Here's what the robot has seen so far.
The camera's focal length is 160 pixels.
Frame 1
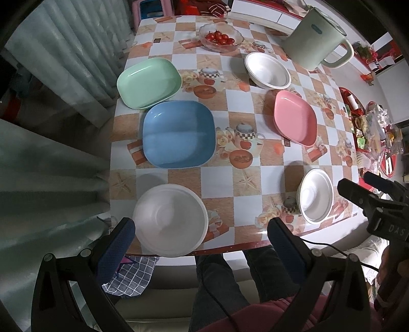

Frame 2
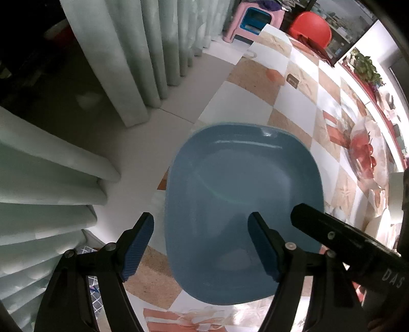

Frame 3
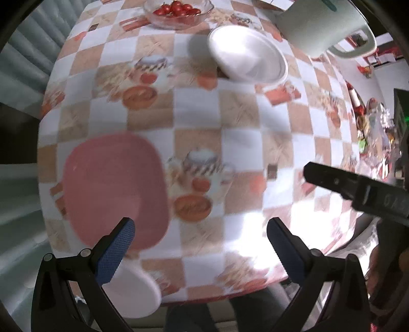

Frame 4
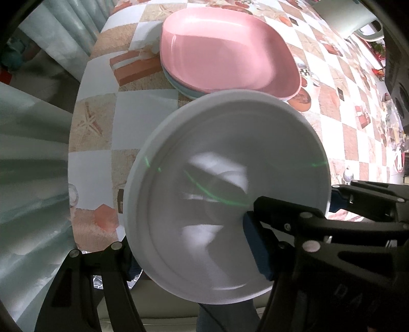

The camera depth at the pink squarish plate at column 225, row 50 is fourteen centimetres.
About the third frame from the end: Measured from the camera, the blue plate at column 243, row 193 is thirteen centimetres away.
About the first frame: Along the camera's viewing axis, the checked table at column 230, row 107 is thirty-three centimetres out.
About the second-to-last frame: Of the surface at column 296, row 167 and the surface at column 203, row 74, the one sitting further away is the surface at column 296, row 167.
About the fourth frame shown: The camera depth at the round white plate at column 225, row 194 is twelve centimetres.
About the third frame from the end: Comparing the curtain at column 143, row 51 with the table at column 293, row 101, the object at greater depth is the curtain.
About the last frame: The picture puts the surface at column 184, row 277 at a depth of nine centimetres.
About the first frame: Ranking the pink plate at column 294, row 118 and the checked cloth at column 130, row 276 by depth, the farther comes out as the checked cloth.
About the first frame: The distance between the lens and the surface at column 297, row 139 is thirty-four centimetres.
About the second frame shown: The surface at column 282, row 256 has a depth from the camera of six centimetres.
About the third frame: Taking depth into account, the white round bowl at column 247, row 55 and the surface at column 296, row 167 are twenty-two centimetres apart.
